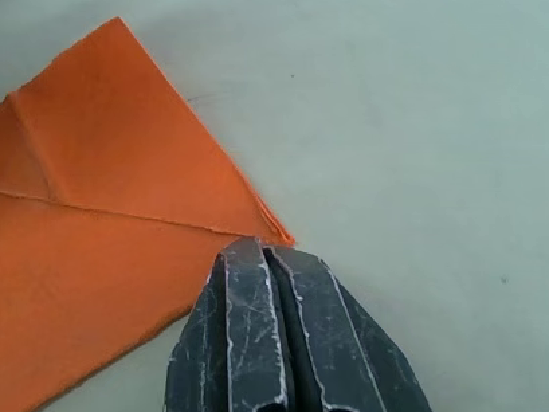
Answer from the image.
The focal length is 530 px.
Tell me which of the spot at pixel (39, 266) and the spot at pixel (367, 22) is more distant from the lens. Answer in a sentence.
In this photo, of the spot at pixel (39, 266) and the spot at pixel (367, 22), the more distant one is the spot at pixel (367, 22).
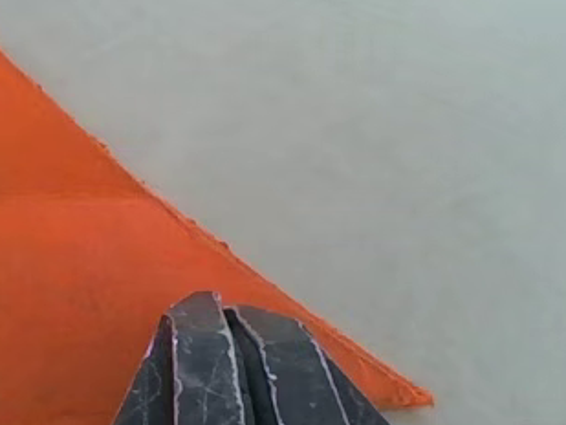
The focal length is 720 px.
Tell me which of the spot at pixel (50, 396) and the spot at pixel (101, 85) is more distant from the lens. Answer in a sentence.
In this photo, of the spot at pixel (50, 396) and the spot at pixel (101, 85), the more distant one is the spot at pixel (101, 85).
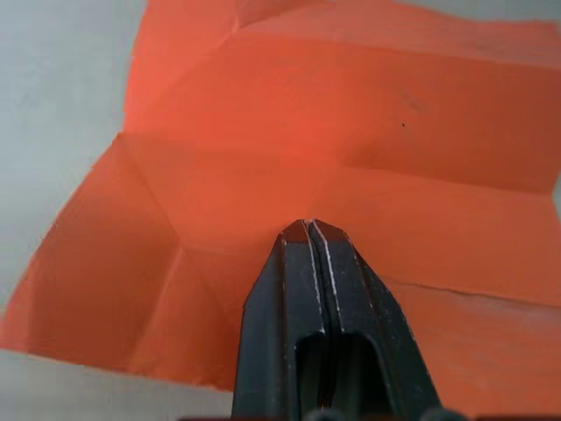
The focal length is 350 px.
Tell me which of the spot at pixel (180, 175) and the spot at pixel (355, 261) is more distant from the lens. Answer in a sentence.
In this photo, of the spot at pixel (180, 175) and the spot at pixel (355, 261), the more distant one is the spot at pixel (180, 175).
